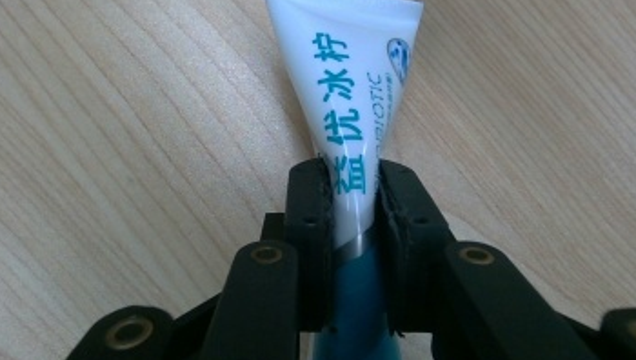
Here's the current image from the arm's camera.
is the white toothpaste tube at (349, 86) closer than 5.3 centimetres to the camera
Reply YES or NO. Answer: NO.
In this picture, how far from the camera is the spot at pixel (137, 208)? Answer: Roughly 11.3 centimetres.
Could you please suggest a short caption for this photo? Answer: Gripper holding a toothpaste tube
i need the depth for the spot at pixel (458, 122) Answer: Roughly 12.4 centimetres.
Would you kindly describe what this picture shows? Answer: A black gripper holds a white and blue tube with teal Chinese lettering above a light wood-grain surface.
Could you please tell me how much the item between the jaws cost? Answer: Sorry, the photo doesn't show its price.
